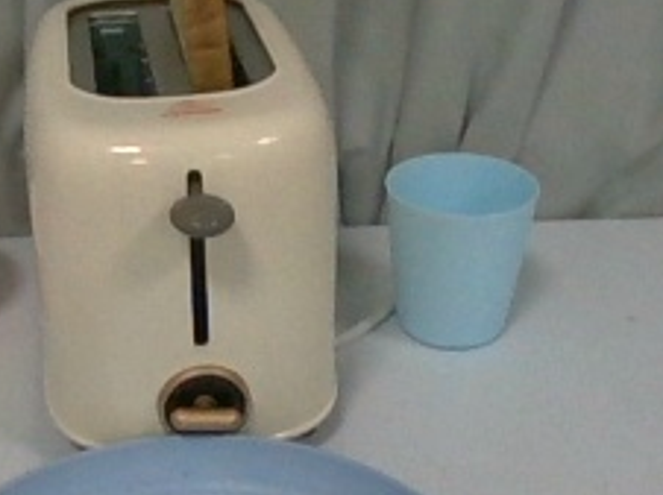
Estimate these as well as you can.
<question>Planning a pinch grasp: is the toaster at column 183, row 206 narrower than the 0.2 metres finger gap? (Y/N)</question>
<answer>Y</answer>
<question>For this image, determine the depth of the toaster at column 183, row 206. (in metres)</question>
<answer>about 0.442 metres</answer>
